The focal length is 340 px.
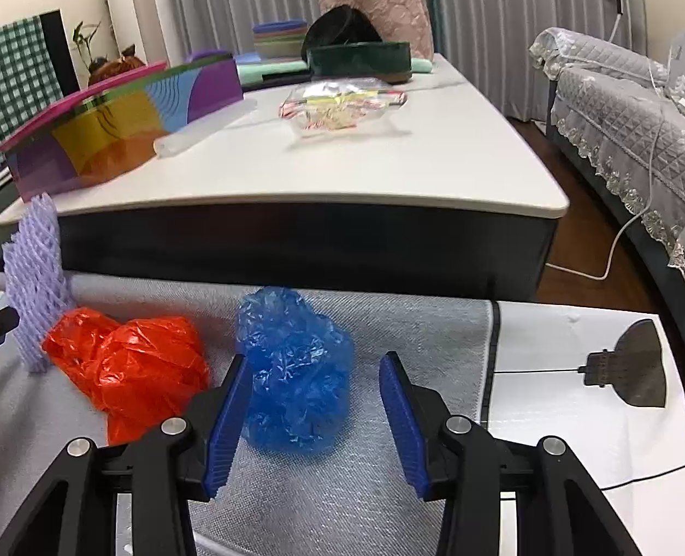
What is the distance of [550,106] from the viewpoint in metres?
1.135

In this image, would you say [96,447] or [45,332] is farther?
[45,332]

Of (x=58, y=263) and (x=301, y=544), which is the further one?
(x=58, y=263)

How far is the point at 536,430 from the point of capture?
5.38 inches

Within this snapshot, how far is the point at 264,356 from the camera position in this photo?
130 mm

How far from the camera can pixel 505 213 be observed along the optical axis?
13.5cm

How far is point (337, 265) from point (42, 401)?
0.256 meters

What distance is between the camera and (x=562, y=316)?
0.148 m

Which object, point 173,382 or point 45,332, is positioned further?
point 45,332

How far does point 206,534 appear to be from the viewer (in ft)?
0.387

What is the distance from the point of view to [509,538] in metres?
0.102

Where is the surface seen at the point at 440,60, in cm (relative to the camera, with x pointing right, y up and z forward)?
(25.9, 54.9, 69.8)

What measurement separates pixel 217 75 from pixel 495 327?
372 millimetres

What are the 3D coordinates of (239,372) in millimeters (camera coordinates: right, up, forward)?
(-34, -32, 104)

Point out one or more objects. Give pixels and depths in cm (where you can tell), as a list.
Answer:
- grey sofa (642,142)
- low table (316,184): 15.8 cm
- net (36,279)
- red bag (129,360): 12.4 cm
- blue bag (297,360): 12.5 cm

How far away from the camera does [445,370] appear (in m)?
0.160

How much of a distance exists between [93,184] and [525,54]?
2.058m

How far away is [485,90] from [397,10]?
1432 mm
